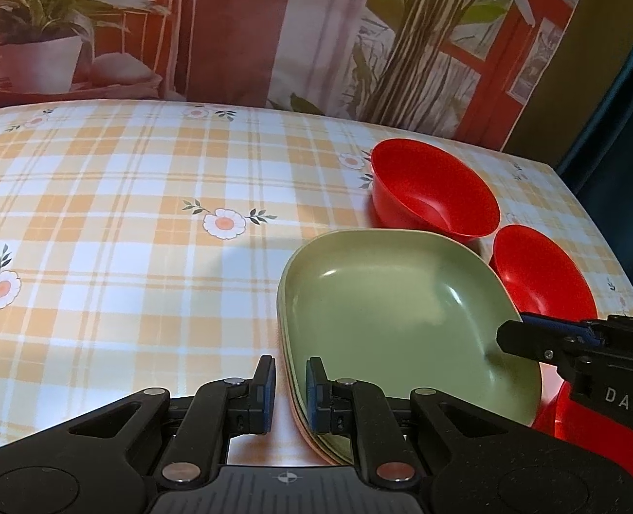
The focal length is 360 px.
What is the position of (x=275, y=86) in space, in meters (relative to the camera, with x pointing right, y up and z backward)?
(-0.052, 0.232, -0.454)

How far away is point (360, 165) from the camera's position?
35.4cm

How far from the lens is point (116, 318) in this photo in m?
0.191

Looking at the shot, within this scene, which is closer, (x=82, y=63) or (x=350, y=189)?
(x=350, y=189)

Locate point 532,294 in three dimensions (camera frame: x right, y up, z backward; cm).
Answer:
(19.5, -3.1, -28.5)

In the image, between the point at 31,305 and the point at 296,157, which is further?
the point at 296,157

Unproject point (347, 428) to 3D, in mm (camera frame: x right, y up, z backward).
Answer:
(10, -50, -97)

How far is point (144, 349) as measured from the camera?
7.26 inches

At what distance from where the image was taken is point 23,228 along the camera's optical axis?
207 mm

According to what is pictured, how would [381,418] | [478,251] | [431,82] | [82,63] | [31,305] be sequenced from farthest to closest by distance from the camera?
[431,82] > [82,63] > [478,251] > [31,305] > [381,418]

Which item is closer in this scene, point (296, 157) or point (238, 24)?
point (296, 157)

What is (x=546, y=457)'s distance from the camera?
0.176ft

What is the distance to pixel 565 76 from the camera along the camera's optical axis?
456 mm

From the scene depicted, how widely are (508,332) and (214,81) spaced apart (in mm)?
449

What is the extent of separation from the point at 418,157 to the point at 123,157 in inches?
10.31

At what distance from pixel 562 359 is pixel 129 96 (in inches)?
21.36

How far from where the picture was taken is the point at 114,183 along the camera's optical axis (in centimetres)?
25.8

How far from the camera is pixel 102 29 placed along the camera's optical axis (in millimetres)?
336

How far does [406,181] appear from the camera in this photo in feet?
1.054

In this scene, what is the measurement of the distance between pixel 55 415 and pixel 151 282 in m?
0.103

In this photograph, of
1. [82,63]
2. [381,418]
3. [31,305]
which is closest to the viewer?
[381,418]

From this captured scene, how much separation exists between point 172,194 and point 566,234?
18.09 inches

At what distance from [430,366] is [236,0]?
43.3 centimetres
